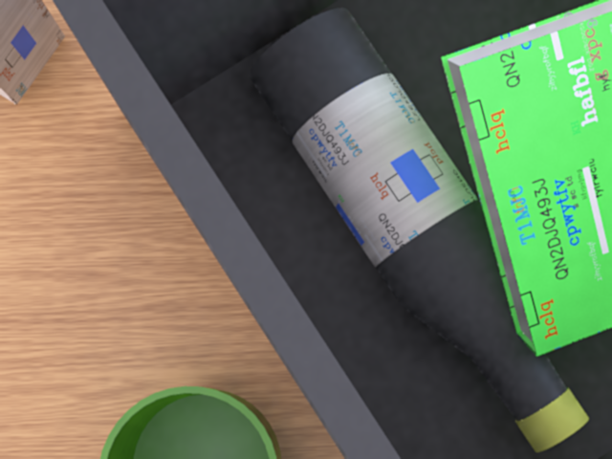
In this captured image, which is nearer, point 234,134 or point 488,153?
point 488,153

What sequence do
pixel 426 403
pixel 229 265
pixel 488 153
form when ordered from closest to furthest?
pixel 229 265 < pixel 488 153 < pixel 426 403

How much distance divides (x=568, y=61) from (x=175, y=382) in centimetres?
25.4

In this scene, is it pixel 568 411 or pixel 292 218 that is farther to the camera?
pixel 292 218

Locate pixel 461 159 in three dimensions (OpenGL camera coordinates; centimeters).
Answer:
(8.1, 3.7, -58.8)

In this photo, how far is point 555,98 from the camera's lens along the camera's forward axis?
470mm

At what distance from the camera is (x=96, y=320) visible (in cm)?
57.8

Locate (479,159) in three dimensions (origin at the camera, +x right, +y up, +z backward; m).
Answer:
(0.076, 0.031, -0.488)

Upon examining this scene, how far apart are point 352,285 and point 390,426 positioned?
7.4cm

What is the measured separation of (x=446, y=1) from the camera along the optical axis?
60.1 centimetres

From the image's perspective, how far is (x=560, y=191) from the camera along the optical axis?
484mm

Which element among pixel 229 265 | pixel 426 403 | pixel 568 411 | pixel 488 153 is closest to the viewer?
pixel 229 265

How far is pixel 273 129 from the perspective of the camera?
590mm

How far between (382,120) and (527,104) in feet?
0.275

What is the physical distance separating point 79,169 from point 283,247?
11.5 cm

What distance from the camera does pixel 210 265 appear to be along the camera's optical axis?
1.913ft

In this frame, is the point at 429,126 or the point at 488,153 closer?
the point at 488,153

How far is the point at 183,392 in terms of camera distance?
1.598 ft

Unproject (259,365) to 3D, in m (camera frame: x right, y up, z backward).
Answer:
(-0.024, -0.070, -0.575)

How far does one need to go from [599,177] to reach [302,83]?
5.74 inches

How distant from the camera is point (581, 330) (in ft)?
1.661

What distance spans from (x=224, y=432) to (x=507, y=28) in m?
0.260

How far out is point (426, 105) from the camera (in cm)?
59.2
